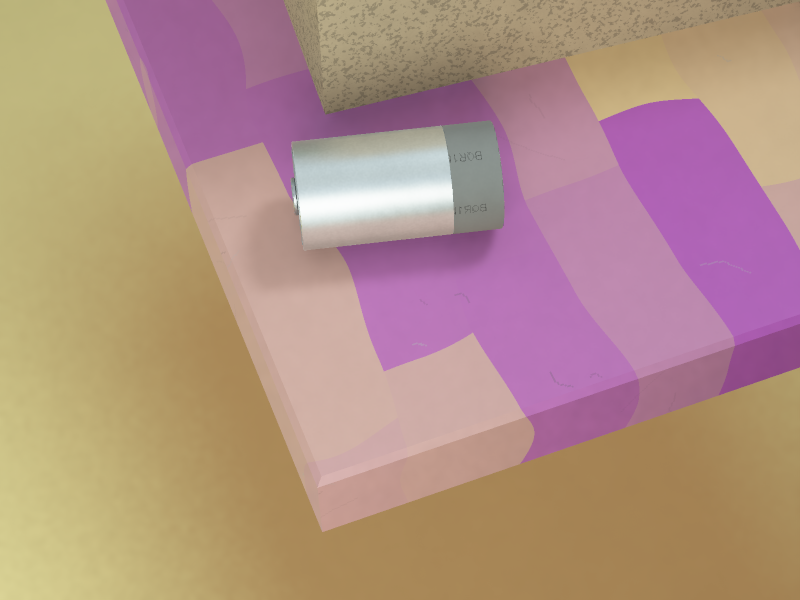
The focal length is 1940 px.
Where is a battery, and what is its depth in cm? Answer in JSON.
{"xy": [397, 185], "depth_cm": 57.1}
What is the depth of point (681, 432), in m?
1.449
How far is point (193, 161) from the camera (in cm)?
61.6
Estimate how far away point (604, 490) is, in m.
1.422
